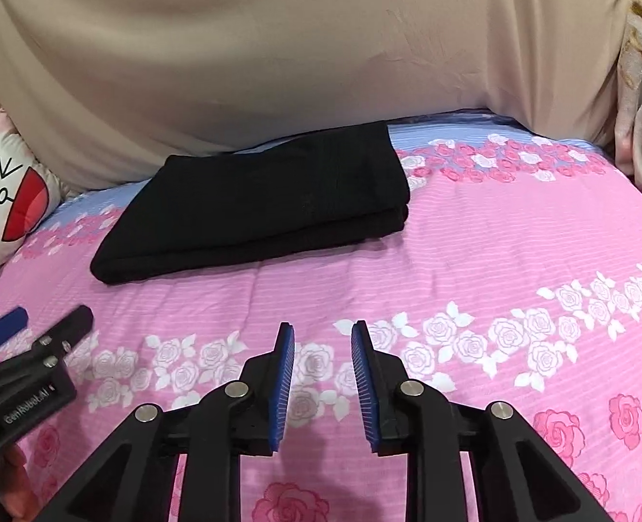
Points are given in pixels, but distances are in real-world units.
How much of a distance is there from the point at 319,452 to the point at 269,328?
0.295ft

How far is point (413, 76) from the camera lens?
354 millimetres

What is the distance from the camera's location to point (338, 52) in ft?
1.044

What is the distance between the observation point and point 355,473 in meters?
0.116

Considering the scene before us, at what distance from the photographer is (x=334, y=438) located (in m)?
0.133

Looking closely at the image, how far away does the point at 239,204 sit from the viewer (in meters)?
0.249

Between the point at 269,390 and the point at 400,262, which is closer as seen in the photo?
the point at 269,390

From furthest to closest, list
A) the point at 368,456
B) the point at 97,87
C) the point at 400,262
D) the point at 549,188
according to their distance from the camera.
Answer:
the point at 97,87
the point at 549,188
the point at 400,262
the point at 368,456

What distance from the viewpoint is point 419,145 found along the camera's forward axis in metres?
0.394

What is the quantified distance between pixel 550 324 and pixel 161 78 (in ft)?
1.686

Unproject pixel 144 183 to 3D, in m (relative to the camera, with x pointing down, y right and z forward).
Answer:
(-0.152, -0.348, 0.505)

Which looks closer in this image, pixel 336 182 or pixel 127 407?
pixel 127 407

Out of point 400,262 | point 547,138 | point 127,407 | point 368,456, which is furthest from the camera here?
point 547,138

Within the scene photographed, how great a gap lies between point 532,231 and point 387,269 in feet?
0.484

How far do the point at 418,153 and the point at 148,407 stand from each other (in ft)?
1.315

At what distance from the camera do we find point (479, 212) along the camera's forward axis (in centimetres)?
26.0

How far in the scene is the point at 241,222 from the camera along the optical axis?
228mm

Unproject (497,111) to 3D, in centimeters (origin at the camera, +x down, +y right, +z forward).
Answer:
(-25.7, 30.3, 40.3)

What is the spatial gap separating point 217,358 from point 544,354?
207 mm

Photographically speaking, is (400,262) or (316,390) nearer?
(316,390)

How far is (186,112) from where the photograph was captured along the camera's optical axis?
386 millimetres

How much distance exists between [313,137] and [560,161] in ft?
1.199

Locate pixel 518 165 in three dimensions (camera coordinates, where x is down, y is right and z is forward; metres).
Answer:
(-0.128, 0.267, 0.327)
